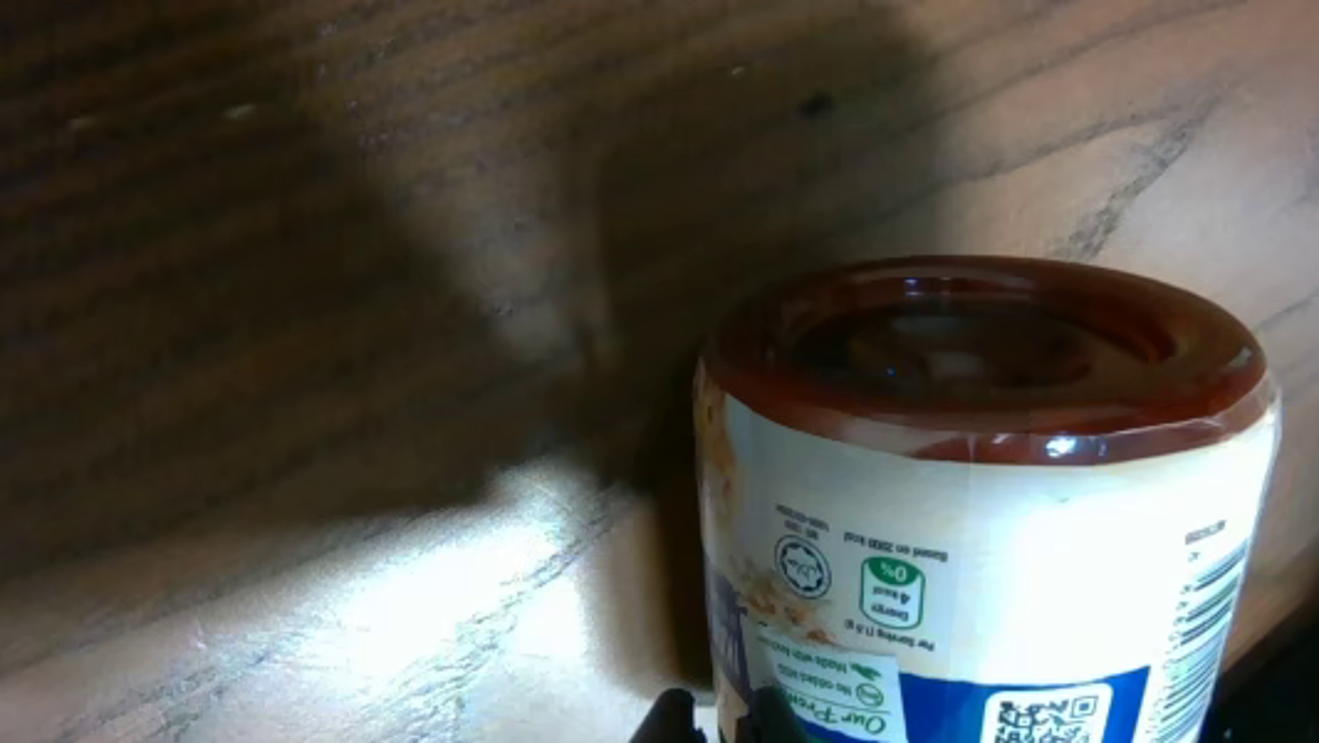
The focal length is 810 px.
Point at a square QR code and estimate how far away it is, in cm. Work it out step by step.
Position in the image: (1040, 721)
Edge pixels: (983, 741), (1099, 741)
Size in the image = 1099 - 983 = 116 px
Physical size: about 1.3 cm
Distance from the camera = focal length * physical size / size in the image = 810 * 1.3 / 116 = 9.1 cm
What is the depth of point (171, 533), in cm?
9.2
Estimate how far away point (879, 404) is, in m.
0.081
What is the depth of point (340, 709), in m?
0.111
